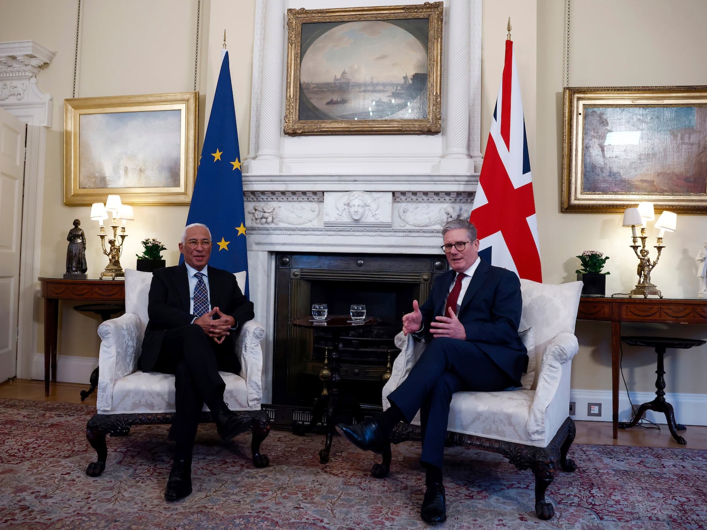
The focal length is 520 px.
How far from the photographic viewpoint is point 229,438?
2.60 meters

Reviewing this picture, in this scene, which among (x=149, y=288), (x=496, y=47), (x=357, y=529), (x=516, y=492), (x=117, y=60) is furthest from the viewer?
(x=117, y=60)

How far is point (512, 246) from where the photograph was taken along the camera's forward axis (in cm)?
360

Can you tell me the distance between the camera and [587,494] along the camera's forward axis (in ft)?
8.22

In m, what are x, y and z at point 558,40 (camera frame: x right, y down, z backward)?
(1.65, -1.81, -4.19)

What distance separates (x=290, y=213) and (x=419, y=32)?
1.75 meters

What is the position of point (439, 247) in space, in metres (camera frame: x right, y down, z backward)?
(0.65, -0.13, -3.92)

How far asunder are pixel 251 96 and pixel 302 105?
1.42ft

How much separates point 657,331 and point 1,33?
6454 mm

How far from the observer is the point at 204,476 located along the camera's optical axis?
2.62m

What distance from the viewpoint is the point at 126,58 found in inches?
187

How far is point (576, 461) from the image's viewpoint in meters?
3.00

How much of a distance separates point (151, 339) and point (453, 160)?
244 cm

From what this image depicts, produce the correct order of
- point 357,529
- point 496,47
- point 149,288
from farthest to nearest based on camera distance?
point 496,47 → point 149,288 → point 357,529

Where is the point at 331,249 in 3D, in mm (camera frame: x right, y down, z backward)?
(-170, -120, -4027)

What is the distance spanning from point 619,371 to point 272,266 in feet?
9.28

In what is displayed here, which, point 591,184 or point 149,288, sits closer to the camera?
point 149,288

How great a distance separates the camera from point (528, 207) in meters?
3.64

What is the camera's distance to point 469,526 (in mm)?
2167

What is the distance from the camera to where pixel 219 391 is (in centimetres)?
259

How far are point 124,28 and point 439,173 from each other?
3.24 metres

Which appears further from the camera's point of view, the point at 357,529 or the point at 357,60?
the point at 357,60
